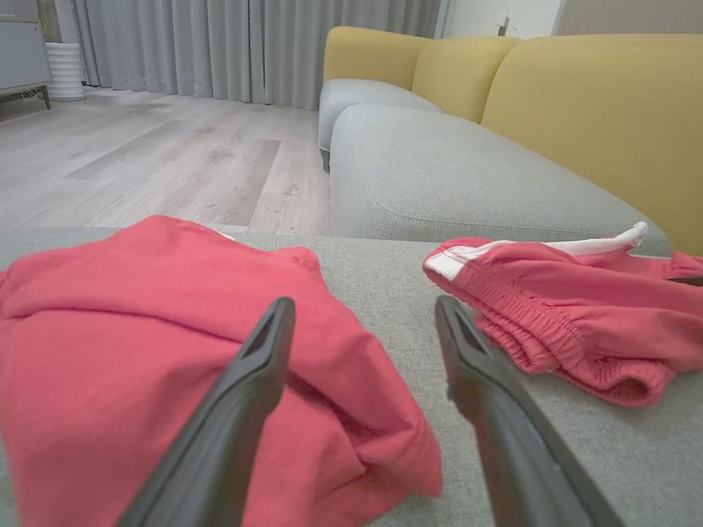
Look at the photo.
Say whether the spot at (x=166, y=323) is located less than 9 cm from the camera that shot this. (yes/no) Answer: No
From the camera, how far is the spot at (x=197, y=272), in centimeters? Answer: ~15.4 cm
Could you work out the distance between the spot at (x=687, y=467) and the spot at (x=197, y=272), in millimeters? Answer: ~242 mm
